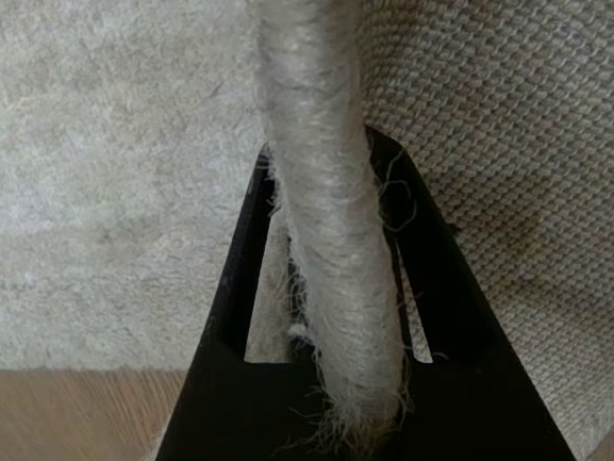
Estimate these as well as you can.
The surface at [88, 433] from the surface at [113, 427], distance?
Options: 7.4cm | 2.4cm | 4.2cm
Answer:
2.4cm
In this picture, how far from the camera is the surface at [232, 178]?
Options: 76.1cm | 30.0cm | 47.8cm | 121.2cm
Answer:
30.0cm
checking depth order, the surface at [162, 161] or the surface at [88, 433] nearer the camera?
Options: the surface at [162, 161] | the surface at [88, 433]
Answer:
the surface at [162, 161]
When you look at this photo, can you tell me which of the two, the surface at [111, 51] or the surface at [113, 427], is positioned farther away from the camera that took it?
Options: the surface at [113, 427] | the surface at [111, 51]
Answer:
the surface at [113, 427]
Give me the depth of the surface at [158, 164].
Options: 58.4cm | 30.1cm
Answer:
30.1cm
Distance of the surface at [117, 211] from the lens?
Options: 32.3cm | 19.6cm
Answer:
32.3cm
